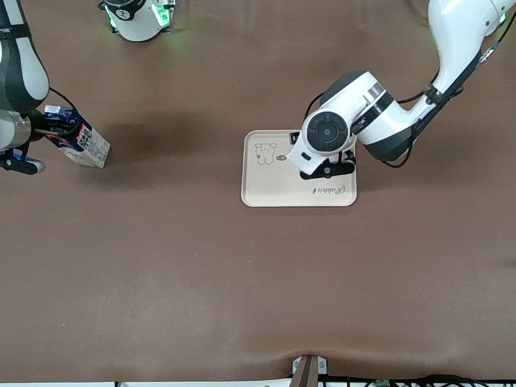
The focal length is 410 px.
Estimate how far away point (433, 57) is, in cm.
124.7
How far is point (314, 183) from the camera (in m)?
1.114
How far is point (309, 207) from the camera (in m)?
1.086
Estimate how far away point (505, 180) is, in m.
1.108
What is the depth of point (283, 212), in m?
1.081
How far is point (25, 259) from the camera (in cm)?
105.8
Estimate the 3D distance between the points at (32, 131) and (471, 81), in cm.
112.1
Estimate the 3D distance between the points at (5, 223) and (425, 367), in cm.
112.1
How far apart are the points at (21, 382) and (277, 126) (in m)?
0.870
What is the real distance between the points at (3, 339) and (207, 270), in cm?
50.3
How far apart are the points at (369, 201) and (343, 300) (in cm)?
25.9
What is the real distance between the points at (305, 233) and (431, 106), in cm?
50.2
